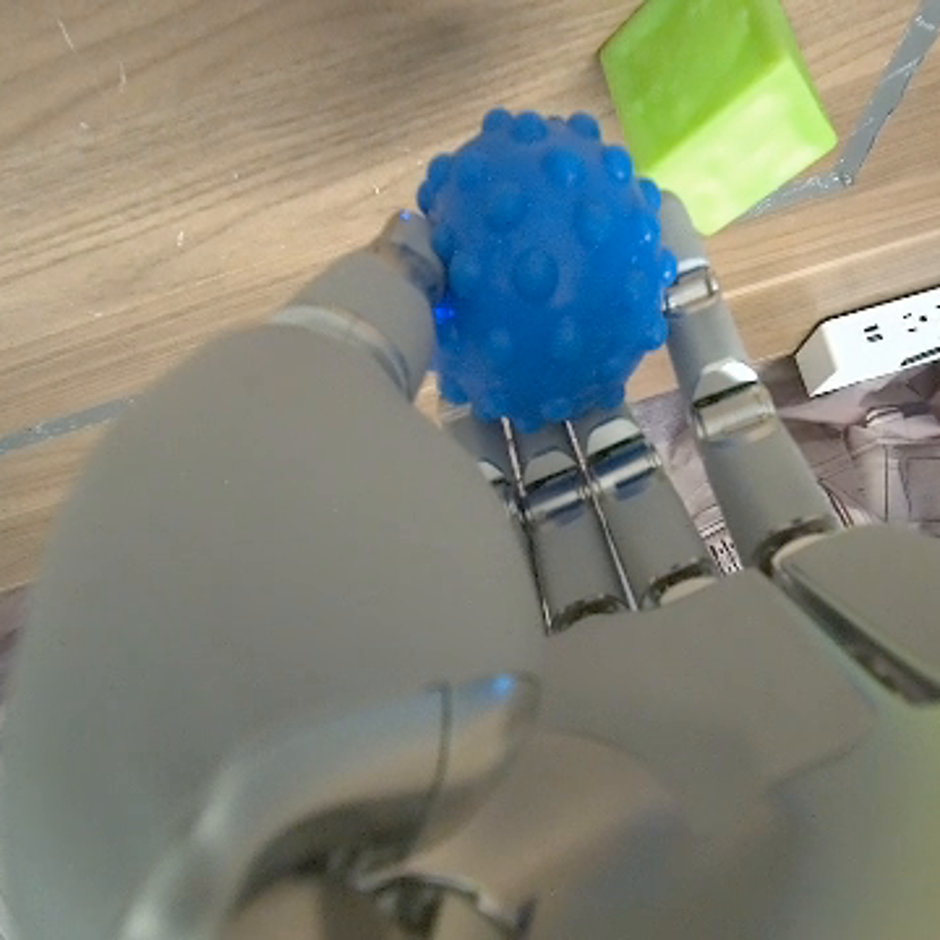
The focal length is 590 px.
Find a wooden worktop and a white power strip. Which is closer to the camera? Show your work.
Wooden worktop: pixel (43, 236), depth ~ 21.8 cm
White power strip: pixel (899, 338), depth ~ 51.1 cm
Compare the depths: 21.8 < 51.1
Closer to the camera: wooden worktop
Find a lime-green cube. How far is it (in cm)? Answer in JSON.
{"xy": [716, 97], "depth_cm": 17.8}
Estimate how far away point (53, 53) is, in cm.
16.3
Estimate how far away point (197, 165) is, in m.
0.21
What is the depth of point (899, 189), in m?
0.35
